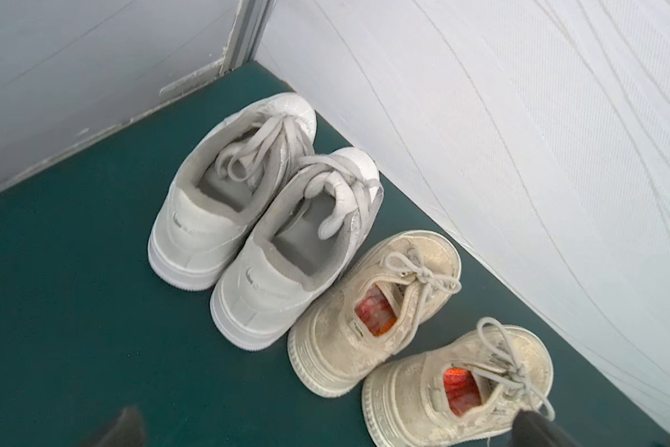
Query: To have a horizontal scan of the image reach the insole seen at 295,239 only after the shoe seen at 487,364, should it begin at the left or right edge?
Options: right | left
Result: right
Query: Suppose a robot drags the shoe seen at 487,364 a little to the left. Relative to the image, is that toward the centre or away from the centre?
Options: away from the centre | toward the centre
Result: toward the centre
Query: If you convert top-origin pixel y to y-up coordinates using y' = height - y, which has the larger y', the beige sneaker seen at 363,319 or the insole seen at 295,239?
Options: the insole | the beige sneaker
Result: the insole
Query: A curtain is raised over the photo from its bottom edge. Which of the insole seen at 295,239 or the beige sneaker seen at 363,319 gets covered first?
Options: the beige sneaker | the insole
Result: the beige sneaker
